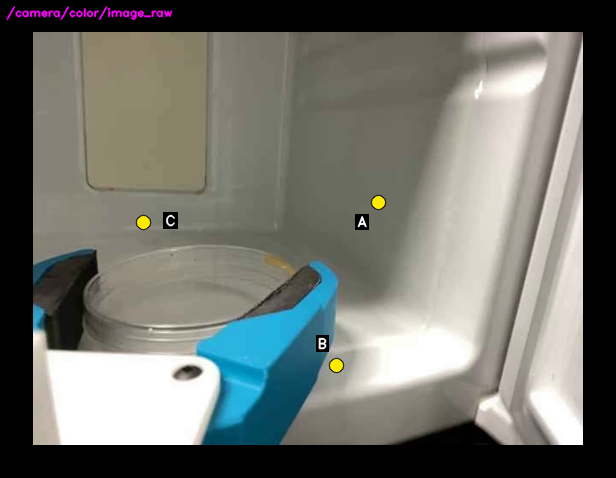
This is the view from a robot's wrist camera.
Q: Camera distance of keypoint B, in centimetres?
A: 18.1 cm
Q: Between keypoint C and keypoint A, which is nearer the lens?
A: Keypoint A
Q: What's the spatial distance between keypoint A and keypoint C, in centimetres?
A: 23.3 cm
